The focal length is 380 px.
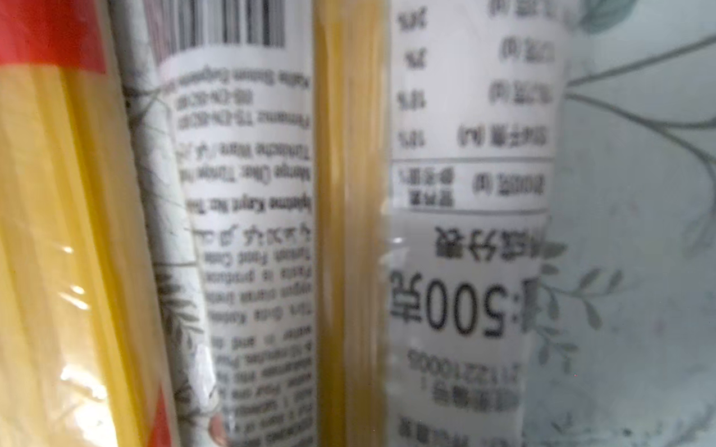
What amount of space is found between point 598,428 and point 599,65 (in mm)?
83

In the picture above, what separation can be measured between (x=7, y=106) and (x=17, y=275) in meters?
0.035

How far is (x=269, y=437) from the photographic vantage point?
63 millimetres

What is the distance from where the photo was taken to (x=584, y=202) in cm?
8.6

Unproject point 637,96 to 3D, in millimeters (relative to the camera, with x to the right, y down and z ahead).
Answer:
(61, -26, 80)

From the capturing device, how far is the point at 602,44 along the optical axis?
79mm

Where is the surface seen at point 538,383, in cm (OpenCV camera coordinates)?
(4.7, 3.9, 9.5)

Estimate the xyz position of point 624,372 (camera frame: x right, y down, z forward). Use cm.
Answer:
(6.6, 3.5, 9.0)

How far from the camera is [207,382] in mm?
116

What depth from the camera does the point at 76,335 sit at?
0.091m

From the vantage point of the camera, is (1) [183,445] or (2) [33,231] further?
(1) [183,445]

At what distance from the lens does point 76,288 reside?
9.0 cm

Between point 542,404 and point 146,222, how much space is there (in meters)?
0.118

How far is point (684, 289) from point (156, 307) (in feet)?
0.439

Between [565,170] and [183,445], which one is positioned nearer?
[565,170]

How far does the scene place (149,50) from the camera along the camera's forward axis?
0.333 ft

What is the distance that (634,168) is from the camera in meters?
0.082

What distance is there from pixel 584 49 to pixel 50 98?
11.5 centimetres

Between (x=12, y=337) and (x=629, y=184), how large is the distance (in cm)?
14.5

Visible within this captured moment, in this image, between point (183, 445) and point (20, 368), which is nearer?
point (20, 368)

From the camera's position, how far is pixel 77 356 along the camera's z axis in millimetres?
91
